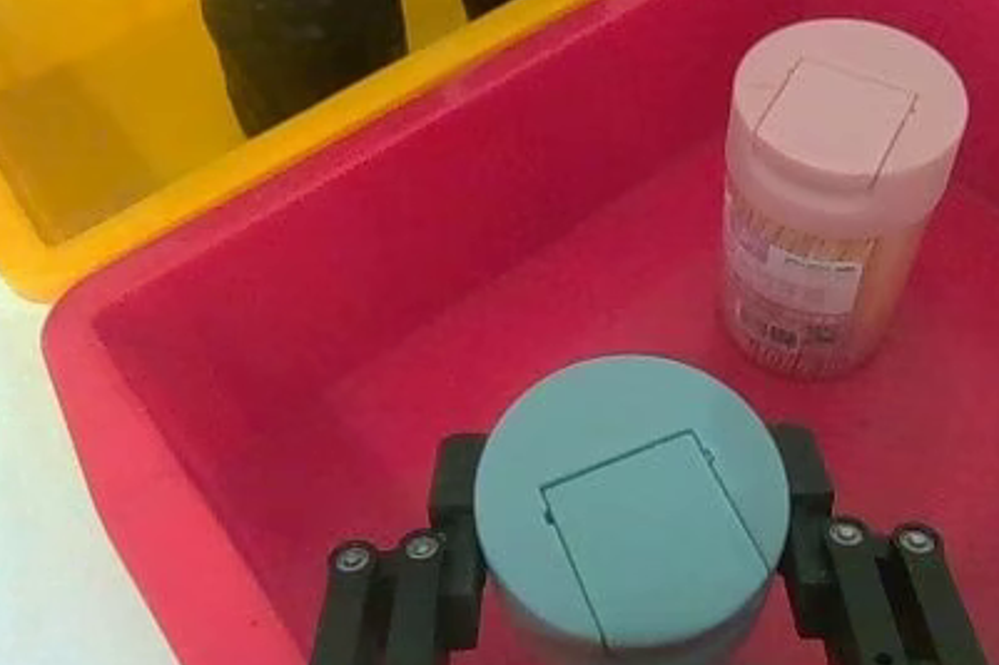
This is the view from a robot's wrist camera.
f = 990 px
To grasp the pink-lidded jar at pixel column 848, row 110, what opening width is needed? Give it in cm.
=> 4.4
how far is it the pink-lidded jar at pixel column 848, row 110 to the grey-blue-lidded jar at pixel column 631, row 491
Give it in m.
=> 0.101
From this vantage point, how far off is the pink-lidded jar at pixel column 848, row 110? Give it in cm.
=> 20.6
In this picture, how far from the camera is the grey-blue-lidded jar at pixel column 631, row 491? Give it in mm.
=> 145
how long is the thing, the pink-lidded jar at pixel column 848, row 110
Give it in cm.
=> 8.9
